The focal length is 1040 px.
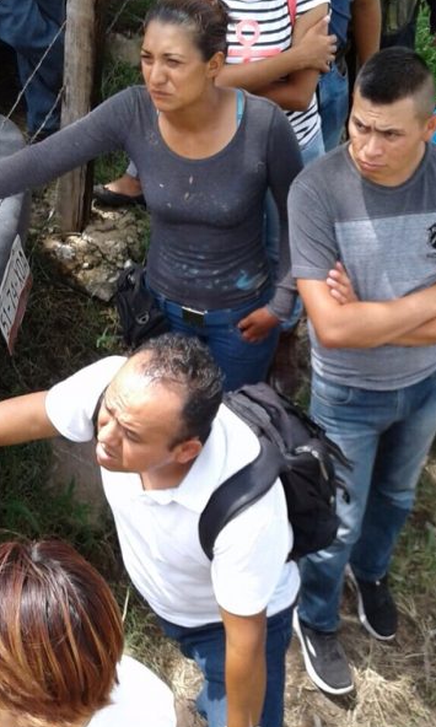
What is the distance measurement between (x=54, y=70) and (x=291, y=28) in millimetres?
1598

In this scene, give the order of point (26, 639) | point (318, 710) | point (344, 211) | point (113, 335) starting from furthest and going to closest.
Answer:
point (113, 335)
point (318, 710)
point (344, 211)
point (26, 639)

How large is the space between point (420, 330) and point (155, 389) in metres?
0.98

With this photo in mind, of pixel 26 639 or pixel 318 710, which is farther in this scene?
pixel 318 710

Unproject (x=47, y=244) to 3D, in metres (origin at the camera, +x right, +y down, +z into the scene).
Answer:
(-0.68, -0.47, 4.20)

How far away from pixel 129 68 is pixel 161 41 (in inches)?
102

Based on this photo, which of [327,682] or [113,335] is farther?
[113,335]

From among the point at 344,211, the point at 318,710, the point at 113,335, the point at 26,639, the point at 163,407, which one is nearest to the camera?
the point at 26,639

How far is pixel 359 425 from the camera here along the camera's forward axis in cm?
294

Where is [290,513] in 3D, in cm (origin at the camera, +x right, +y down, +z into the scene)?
(16, 34, 229)

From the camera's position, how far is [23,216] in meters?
3.57

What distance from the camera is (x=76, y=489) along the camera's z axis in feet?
12.0

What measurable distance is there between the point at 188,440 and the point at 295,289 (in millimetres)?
1064

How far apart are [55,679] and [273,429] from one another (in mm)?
943

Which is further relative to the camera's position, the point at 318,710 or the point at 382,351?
the point at 318,710

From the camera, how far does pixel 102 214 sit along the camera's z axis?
4421 mm

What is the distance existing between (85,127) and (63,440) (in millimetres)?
1248

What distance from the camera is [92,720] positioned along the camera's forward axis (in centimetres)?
165

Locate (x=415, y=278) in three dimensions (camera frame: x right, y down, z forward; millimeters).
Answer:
(525, -226, 2755)

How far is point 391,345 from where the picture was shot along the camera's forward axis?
9.19 ft

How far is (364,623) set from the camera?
3582mm

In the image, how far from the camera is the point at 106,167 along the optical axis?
4730 mm

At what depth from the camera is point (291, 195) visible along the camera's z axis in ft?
9.01
